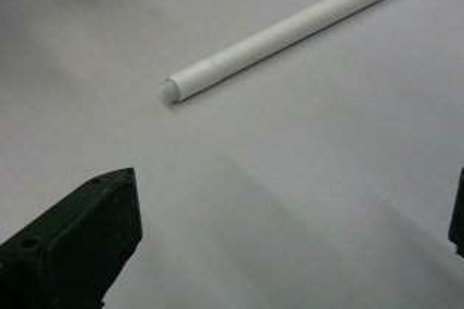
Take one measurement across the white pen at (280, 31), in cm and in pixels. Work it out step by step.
Real size: about 1.2 cm
Edge pixels: (277, 23), (288, 46)
Size in the image = sqrt((288 - 277)^2 + (46 - 23)^2) = 25 px
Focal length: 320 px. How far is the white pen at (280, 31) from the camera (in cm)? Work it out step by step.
Depth = focal length * real size / size in the image = 320 * 1.2 / 25 = 15.4 cm
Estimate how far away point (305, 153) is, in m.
0.136
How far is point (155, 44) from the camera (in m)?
0.180
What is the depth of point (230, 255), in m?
0.119
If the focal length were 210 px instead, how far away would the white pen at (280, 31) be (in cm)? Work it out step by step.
Depth = focal length * real size / size in the image = 210 * 1.2 / 25 = 10.1 cm
